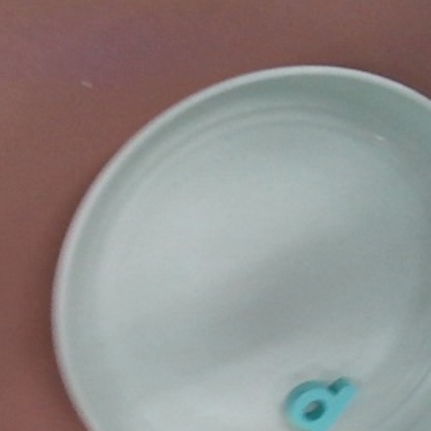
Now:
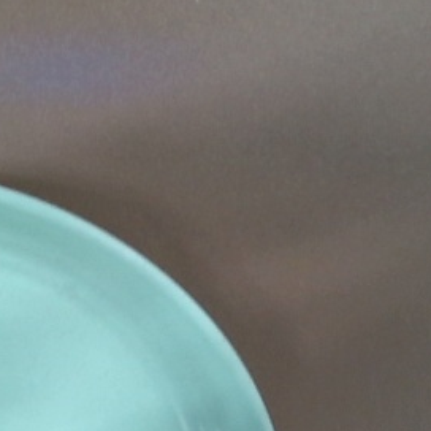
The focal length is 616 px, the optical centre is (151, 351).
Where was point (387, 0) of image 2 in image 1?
out of view
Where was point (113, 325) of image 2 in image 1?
[399, 160]
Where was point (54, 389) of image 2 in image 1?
[359, 208]
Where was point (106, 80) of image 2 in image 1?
[393, 2]
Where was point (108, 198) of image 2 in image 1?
[392, 80]
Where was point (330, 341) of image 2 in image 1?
out of view
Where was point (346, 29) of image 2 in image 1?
out of view
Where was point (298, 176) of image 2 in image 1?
out of view
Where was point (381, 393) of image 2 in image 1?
out of view
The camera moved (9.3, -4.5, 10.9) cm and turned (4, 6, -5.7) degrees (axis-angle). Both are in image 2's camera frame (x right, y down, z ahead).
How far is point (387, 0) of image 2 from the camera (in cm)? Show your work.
Match in image 1: out of view, so can't triangulate
Estimated depth ≈ 15.2 cm
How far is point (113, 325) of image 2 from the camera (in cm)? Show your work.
Match in image 1: (399, 160)
Lens distortion: small
Corrected for the turn = (399, 160) rotated by (-4, -6, 5.7) degrees = (338, 233)
Shift in x = 338 - 113 = 225 px
Pixels from centre = 338 - 151 = 187 px
Depth = (focal length * move right - pixels from centre * move ahead) / shift = (616 * 9.3 - 187 * 10.9) / 225 = (5728.8 - 2038.3) / 225 = 3690.5 / 225 = 16.4 cm
